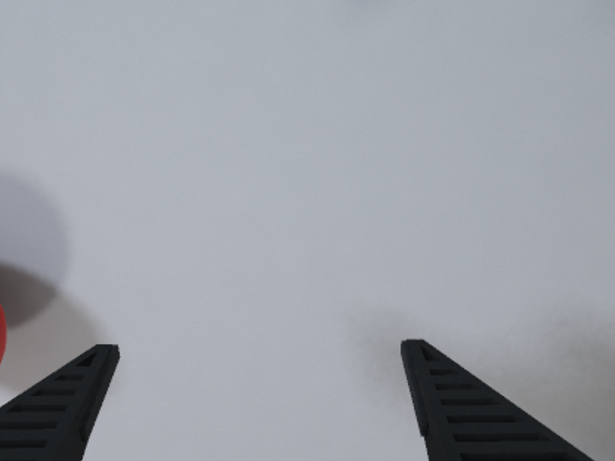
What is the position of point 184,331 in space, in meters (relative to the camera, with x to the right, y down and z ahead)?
(-0.056, 0.045, 0.275)

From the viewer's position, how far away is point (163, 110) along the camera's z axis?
0.229m

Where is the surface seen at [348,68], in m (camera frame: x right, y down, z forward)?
(0.015, -0.060, 0.221)

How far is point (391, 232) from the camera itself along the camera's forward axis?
0.824 ft

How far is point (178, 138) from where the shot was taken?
23.4 centimetres

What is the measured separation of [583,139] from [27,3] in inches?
8.39

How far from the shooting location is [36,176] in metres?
0.241

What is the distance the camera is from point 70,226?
0.251 metres

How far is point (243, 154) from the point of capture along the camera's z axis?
23.6 cm

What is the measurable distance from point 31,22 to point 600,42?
0.677 ft

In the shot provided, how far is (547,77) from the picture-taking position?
22.2 centimetres

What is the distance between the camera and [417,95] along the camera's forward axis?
225 mm

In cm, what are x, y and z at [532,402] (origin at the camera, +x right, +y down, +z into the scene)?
(10.5, 8.0, 29.0)

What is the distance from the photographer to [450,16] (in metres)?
0.212
